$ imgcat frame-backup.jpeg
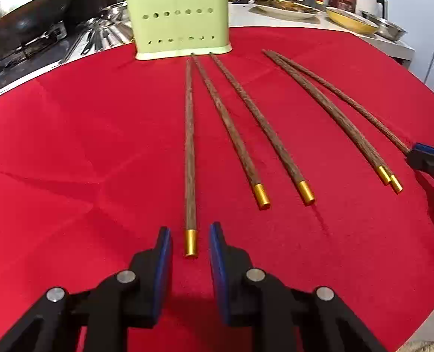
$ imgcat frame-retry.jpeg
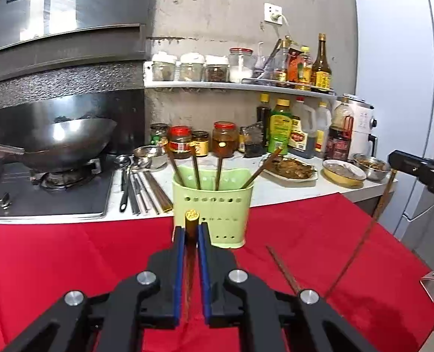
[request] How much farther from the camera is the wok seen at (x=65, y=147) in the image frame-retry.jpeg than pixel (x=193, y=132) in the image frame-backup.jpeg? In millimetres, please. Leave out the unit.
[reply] 262
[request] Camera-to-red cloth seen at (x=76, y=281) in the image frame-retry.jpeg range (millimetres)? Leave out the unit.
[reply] 303
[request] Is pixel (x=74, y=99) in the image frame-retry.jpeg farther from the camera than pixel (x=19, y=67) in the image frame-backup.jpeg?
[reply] yes
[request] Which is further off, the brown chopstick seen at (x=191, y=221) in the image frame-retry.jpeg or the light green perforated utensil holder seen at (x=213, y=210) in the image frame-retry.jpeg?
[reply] light green perforated utensil holder
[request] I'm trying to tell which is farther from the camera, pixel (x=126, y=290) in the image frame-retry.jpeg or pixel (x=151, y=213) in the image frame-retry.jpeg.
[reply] pixel (x=151, y=213) in the image frame-retry.jpeg
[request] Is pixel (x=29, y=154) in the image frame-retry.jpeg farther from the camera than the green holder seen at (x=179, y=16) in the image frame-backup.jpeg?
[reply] yes
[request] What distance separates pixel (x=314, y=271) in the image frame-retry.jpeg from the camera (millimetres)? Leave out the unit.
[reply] 382
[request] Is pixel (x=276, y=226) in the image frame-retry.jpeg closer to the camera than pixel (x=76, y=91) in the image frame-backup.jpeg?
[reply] no
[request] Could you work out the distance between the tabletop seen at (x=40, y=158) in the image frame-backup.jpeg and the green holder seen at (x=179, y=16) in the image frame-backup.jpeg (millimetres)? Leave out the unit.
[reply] 242
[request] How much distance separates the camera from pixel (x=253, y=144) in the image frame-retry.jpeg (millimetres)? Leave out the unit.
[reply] 925
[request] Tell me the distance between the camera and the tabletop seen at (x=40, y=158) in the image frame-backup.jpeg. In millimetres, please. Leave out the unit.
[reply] 171
